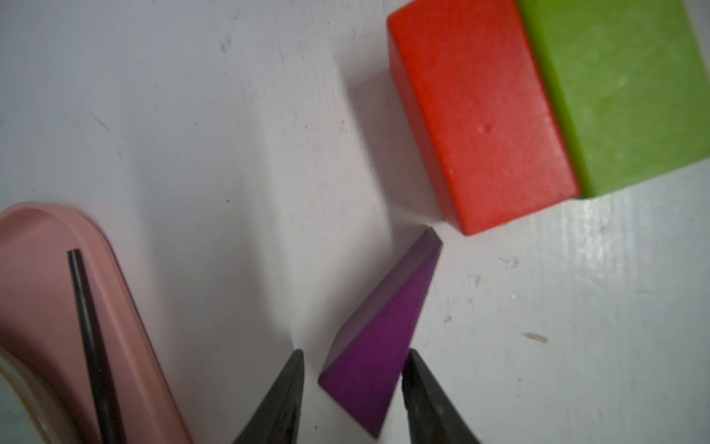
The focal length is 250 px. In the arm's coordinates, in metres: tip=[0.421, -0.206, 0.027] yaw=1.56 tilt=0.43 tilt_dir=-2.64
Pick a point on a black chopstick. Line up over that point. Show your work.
Black chopstick: pixel (88, 346)
Spot straight below the gripper: (353, 358)
Gap right in the picture ~ -0.138 m
Gap up in the picture ~ -0.013 m (measured parallel to the ground, though from here the point appears above the landing spot)
Picture right, in the arm's axes = (cos(yaw), sin(yaw)) = (cos(1.56), sin(1.56)) = (0.011, 1.000)
Picture up, in the arm's axes = (-sin(yaw), cos(yaw)) = (-1.000, 0.011)
Move = gap right * picture right + gap up * picture up = -0.138 * (0.011, 1.000) + (-0.013) * (-1.000, 0.011) = (0.011, -0.138) m
Target = tip + move = (0.421, -0.206) + (0.011, -0.138) = (0.432, -0.344) m
Length of the move = sqrt(0.011**2 + (-0.138)**2) = 0.138 m
Lined up to begin with (within 0.02 m)? 0.138 >= 0.02, so no
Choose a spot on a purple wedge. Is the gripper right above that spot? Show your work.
Purple wedge: pixel (376, 346)
Spot straight below the gripper: (353, 358)
Gap right in the picture ~ 0.011 m
Gap up in the picture ~ 0.015 m
Picture right, in the arm's axes = (cos(yaw), sin(yaw)) = (cos(1.56), sin(1.56)) = (0.011, 1.000)
Picture up, in the arm's axes = (-sin(yaw), cos(yaw)) = (-1.000, 0.011)
Move = gap right * picture right + gap up * picture up = 0.011 * (0.011, 1.000) + 0.015 * (-1.000, 0.011) = (-0.015, 0.011) m
Target = tip + move = (0.421, -0.206) + (-0.015, 0.011) = (0.406, -0.195) m
Length of the move = sqrt((-0.015)**2 + 0.011**2) = 0.019 m
Lined up (within 0.02 m)? 0.019 < 0.02, so yes
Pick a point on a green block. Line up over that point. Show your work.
Green block: pixel (622, 96)
Spot straight below the gripper: (353, 358)
Gap right in the picture ~ 0.068 m
Gap up in the picture ~ 0.079 m
Picture right, in the arm's axes = (cos(yaw), sin(yaw)) = (cos(1.56), sin(1.56)) = (0.011, 1.000)
Picture up, in the arm's axes = (-sin(yaw), cos(yaw)) = (-1.000, 0.011)
Move = gap right * picture right + gap up * picture up = 0.068 * (0.011, 1.000) + 0.079 * (-1.000, 0.011) = (-0.078, 0.069) m
Target = tip + move = (0.421, -0.206) + (-0.078, 0.069) = (0.343, -0.137) m
Length of the move = sqrt((-0.078)**2 + 0.069**2) = 0.104 m
Lined up to begin with (within 0.02 m)? 0.104 >= 0.02, so no
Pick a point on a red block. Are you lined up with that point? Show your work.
Red block: pixel (480, 115)
Spot straight below the gripper: (353, 358)
Gap right in the picture ~ 0.037 m
Gap up in the picture ~ 0.076 m
Picture right, in the arm's axes = (cos(yaw), sin(yaw)) = (cos(1.56), sin(1.56)) = (0.011, 1.000)
Picture up, in the arm's axes = (-sin(yaw), cos(yaw)) = (-1.000, 0.011)
Move = gap right * picture right + gap up * picture up = 0.037 * (0.011, 1.000) + 0.076 * (-1.000, 0.011) = (-0.076, 0.038) m
Target = tip + move = (0.421, -0.206) + (-0.076, 0.038) = (0.345, -0.168) m
Length of the move = sqrt((-0.076)**2 + 0.038**2) = 0.085 m
Lined up (within 0.02 m)? 0.085 >= 0.02, so no
